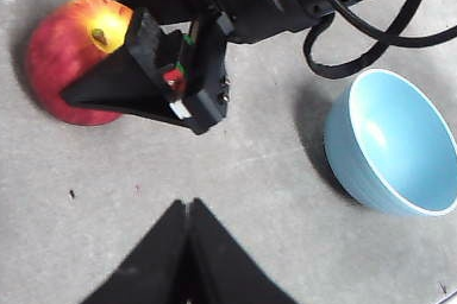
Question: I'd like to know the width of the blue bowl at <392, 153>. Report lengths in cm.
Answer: about 11.4 cm

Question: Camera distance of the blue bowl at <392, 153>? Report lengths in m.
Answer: about 0.479 m

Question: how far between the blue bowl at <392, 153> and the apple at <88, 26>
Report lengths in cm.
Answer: about 31.0 cm

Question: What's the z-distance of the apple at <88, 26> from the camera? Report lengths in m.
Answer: about 0.301 m

